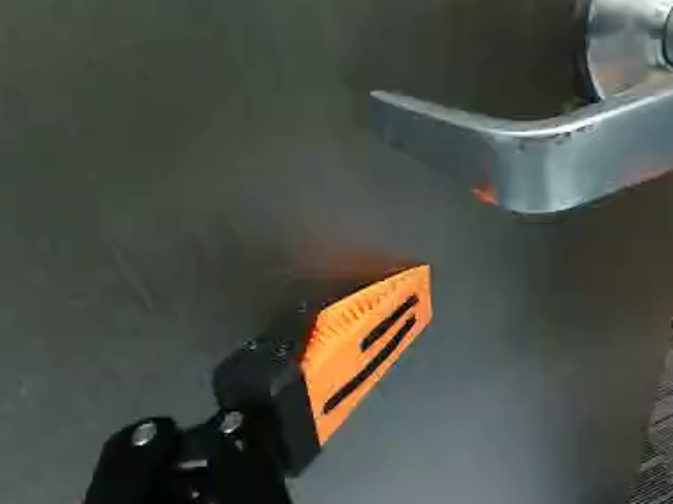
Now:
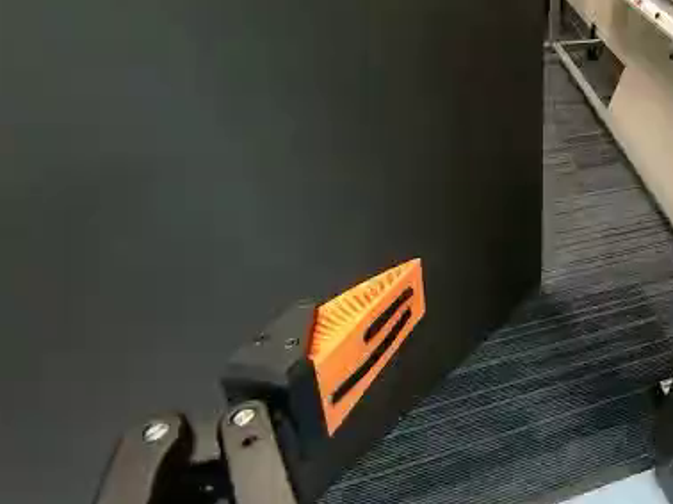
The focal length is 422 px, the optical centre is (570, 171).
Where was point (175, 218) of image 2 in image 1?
out of view
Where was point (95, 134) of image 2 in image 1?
out of view
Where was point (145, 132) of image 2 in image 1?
out of view
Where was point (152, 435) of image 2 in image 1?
on the gripper
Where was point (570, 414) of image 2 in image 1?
out of view
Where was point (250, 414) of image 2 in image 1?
on the gripper
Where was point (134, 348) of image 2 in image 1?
out of view
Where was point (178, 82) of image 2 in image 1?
out of view
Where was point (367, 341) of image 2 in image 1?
on the gripper
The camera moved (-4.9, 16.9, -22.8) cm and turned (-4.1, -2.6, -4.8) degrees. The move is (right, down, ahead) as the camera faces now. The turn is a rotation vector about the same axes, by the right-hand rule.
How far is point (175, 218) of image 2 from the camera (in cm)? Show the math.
In image 1: out of view, so can't triangulate
Depth ≈ 43.4 cm
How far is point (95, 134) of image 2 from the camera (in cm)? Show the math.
In image 1: out of view, so can't triangulate
Depth ≈ 35.6 cm
